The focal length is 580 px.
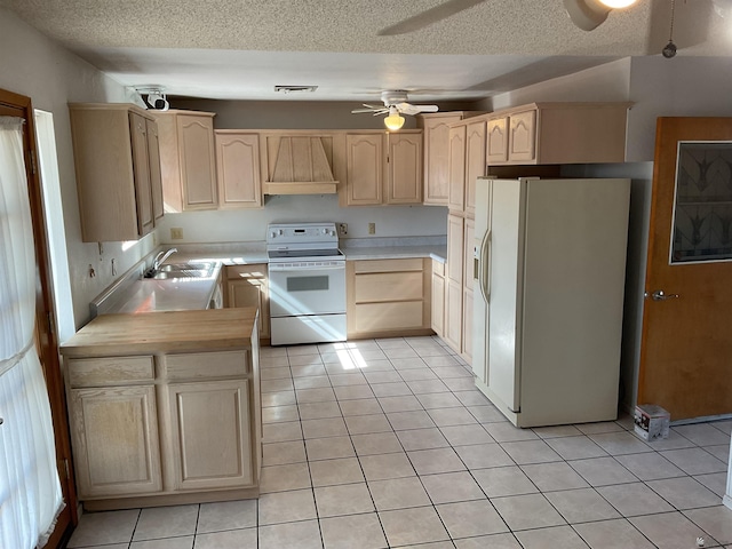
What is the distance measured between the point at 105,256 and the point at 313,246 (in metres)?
2.51

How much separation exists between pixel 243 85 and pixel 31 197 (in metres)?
2.45

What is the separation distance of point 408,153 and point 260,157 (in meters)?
1.44

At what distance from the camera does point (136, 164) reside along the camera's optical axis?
3.18 meters

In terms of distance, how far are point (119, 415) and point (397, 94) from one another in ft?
10.9

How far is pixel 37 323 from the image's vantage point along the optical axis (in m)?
2.40

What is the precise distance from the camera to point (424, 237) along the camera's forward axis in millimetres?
6215

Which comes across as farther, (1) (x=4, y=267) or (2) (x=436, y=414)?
(2) (x=436, y=414)

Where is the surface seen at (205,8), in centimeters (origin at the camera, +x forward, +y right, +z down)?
(222, -62, -102)

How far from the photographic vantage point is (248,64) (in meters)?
3.62

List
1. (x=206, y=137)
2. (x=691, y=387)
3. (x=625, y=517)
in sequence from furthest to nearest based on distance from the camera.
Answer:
(x=206, y=137)
(x=691, y=387)
(x=625, y=517)

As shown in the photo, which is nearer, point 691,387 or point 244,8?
point 244,8

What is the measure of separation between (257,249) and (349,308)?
113 cm

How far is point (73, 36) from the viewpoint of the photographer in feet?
8.79

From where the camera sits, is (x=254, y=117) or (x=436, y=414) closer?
(x=436, y=414)

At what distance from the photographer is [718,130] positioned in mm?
3434

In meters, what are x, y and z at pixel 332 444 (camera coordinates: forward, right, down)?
(3.55, -0.21, 1.04)

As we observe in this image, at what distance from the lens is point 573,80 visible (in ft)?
13.1

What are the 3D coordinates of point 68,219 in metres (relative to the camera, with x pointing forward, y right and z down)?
(2.82, -1.45, -0.27)

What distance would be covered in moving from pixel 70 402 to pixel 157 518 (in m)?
0.70

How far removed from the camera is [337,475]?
10.5ft

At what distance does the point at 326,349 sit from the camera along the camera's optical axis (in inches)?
213

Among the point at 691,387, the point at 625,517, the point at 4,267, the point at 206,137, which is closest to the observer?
the point at 4,267
